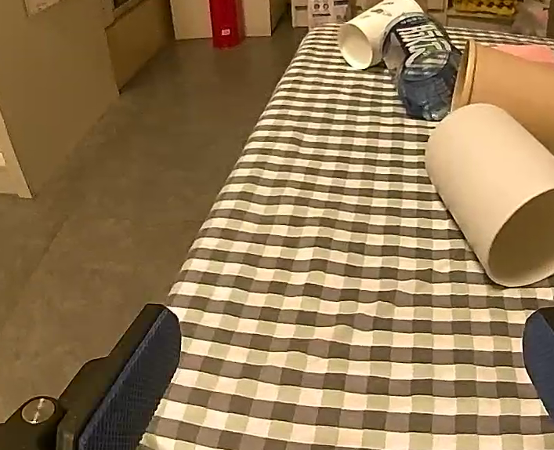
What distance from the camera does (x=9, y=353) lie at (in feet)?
2.830

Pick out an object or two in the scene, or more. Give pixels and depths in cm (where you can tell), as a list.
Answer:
- water bottle [425, 64]
- tan paper cup [518, 99]: 28.8 cm

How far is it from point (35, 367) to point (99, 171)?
656 millimetres

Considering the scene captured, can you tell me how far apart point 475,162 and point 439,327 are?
0.301 ft

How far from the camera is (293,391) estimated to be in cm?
21.6

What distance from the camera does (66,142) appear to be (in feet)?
4.626

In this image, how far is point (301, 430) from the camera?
0.656 feet

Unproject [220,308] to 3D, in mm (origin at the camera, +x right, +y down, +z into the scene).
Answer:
(-31, 45, 260)

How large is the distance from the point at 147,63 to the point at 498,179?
1.953 metres

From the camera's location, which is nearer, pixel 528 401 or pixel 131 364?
pixel 131 364

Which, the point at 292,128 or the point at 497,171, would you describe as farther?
the point at 292,128

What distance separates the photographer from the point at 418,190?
0.323 meters

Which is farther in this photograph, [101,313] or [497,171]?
[101,313]

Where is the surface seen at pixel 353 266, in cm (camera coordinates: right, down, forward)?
(4.3, 2.4, 27.4)

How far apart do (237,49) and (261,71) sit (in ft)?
0.910

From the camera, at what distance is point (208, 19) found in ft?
6.685

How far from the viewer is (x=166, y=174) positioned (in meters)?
1.295

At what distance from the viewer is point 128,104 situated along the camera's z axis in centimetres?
164.7
